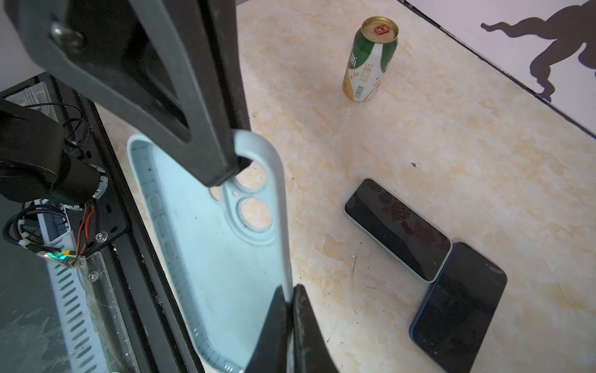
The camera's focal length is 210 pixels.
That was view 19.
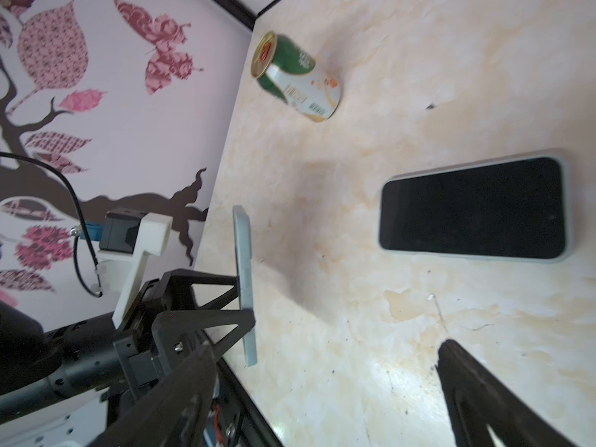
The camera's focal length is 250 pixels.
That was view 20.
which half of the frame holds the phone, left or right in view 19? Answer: right
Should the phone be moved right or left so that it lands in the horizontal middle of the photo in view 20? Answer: left
